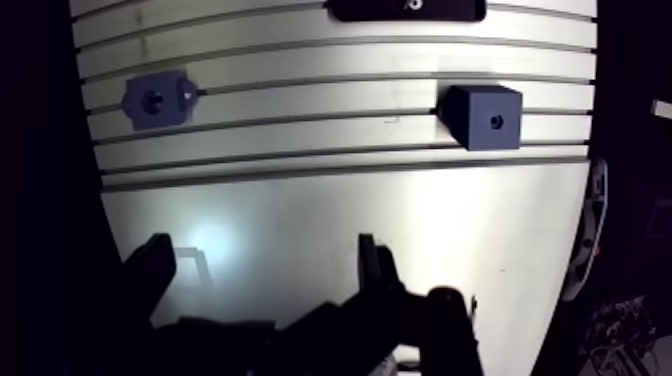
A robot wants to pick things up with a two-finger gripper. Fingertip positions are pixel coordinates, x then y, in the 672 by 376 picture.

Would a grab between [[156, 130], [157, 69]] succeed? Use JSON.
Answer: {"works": true}

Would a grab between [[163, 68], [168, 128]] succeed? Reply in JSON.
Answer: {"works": true}

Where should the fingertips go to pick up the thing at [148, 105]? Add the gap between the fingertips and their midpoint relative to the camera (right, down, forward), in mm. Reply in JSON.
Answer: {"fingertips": [[158, 68], [168, 130]], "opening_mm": 90, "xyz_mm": [-236, -138, 485]}

